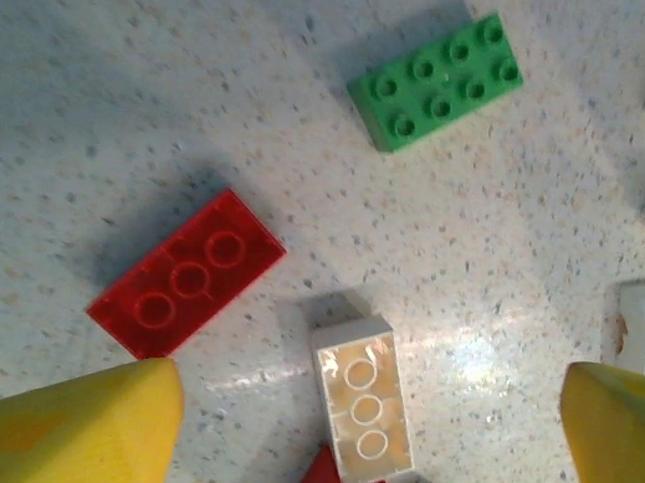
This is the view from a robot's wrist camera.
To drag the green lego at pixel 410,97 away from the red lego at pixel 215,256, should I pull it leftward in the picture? No
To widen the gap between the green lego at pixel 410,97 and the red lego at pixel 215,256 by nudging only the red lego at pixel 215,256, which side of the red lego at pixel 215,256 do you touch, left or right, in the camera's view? Right
